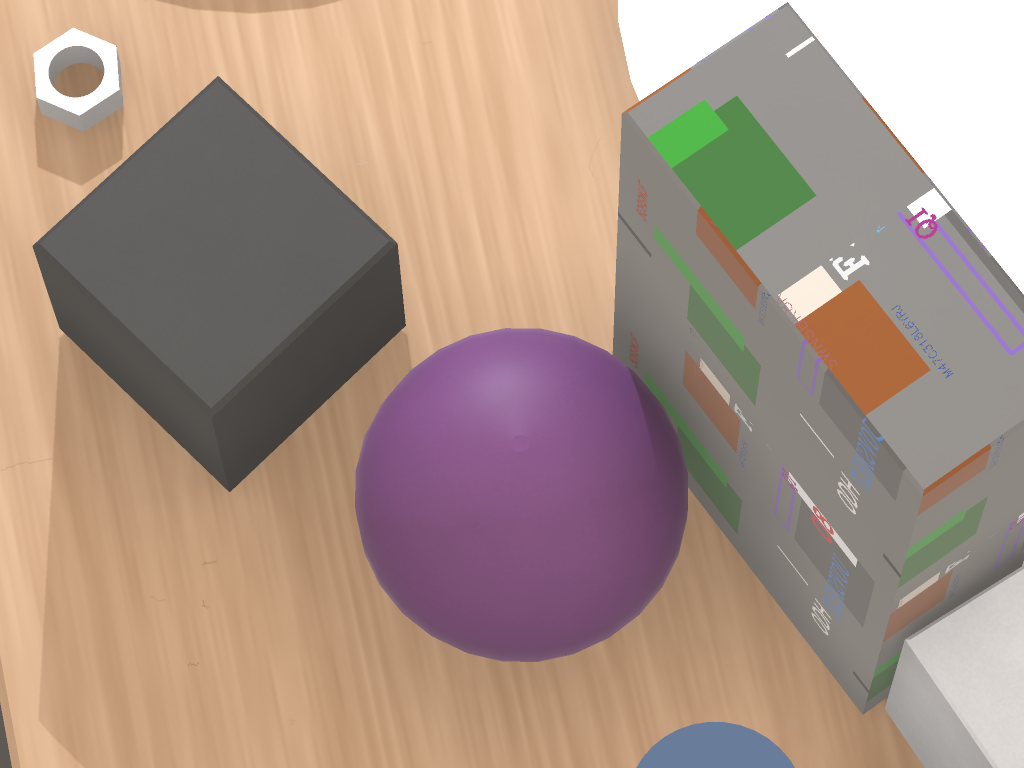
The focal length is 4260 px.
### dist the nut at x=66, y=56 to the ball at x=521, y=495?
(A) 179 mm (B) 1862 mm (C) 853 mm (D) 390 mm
(A) 179 mm

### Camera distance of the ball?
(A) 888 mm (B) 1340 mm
(A) 888 mm

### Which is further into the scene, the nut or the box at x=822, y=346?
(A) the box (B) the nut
(B) the nut

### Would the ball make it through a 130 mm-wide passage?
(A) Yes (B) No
(A) Yes

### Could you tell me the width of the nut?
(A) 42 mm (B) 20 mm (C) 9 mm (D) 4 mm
(B) 20 mm

